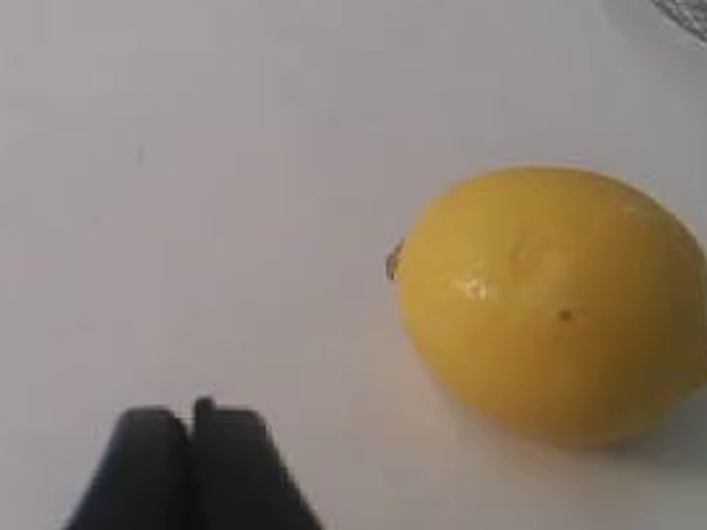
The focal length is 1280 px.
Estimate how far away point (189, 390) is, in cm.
28.0
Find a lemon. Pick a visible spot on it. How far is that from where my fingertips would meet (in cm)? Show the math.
Where the fingertips would meet: at (189, 501), depth ≈ 12.0 cm
Lemon: at (554, 293), depth ≈ 23.7 cm
Forward = object depth - fingertip depth = 23.7 - 12.0 = 11.7 cm
Right of the fingertips ≈ 6.9 cm
Down from the fingertips ≈ -0.7 cm
Distance = √(forward² + right² + down²) = √(11.7² + 6.9² + (-0.7)²) = 13.6 cm
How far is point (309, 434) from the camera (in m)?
0.270
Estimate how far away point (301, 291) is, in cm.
30.2
